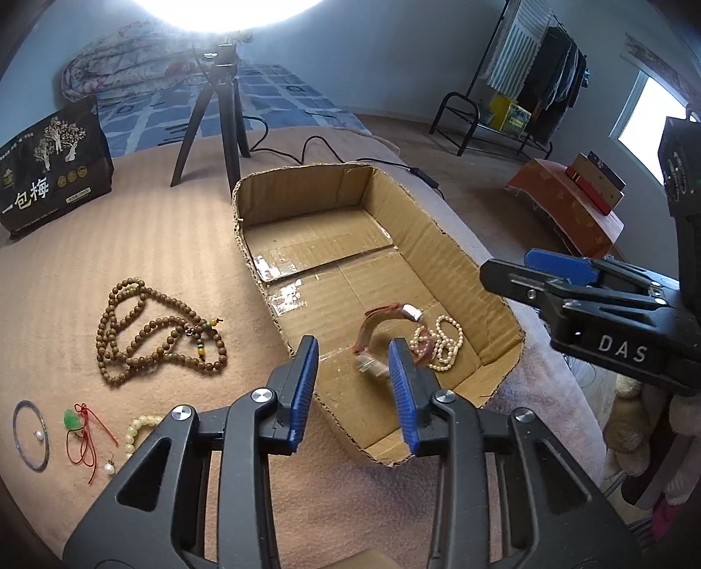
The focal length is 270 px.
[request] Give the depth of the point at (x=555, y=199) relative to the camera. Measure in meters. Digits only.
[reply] 1.121
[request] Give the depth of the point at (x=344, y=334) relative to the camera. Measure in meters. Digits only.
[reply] 0.224
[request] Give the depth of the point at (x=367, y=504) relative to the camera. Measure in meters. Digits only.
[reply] 0.143
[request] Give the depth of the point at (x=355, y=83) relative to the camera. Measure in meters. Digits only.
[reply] 1.412
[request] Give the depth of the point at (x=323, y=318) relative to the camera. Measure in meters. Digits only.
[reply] 0.229
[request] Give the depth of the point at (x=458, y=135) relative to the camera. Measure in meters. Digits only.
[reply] 1.864
